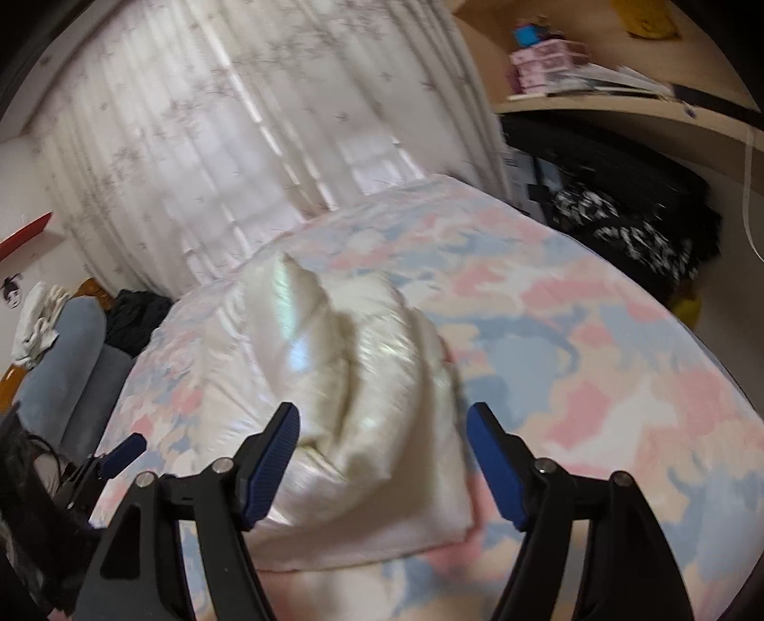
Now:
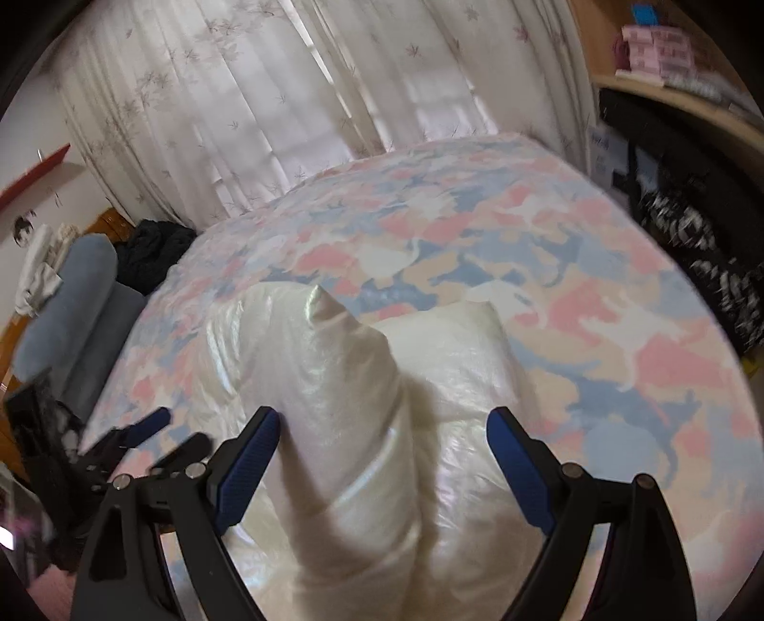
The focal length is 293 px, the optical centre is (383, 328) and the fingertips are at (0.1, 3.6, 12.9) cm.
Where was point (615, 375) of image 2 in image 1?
[506, 311]
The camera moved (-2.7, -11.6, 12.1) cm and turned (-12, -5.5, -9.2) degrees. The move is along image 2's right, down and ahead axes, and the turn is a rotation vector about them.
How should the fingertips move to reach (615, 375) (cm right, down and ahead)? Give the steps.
Same point in image 1: (506, 311)
Lens distortion: too large to triangulate
Depth ≈ 22.6 cm
Right of the camera ≈ 23.6 cm
Down from the camera ≈ 4.8 cm
Offset = (right, down, depth) − fingertips = (23.6, 4.8, 22.6) − (0.1, 3.6, 12.9) = (23.5, 1.2, 9.7) cm
Between the fingers? no
